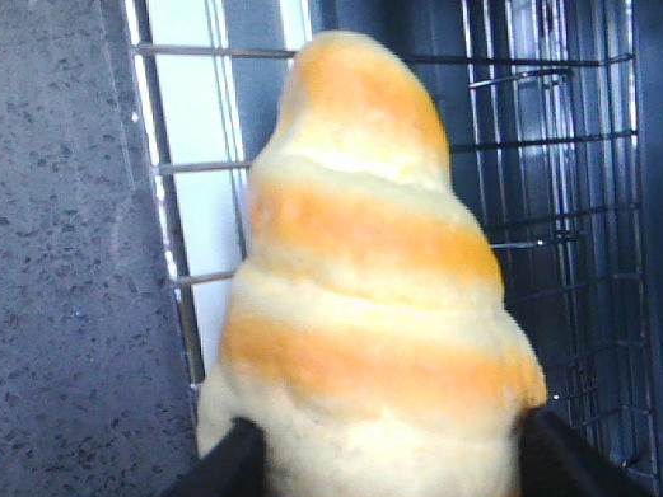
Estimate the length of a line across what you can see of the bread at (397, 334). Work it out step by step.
Physical size ≈ 5.9 cm
Endpoints: (229, 310), (534, 355)
Size in pixels = √((534 - 229)² + (355 - 310)²) = 308 px
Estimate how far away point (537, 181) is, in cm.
27.8
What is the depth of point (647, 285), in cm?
29.2
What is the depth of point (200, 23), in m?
0.16
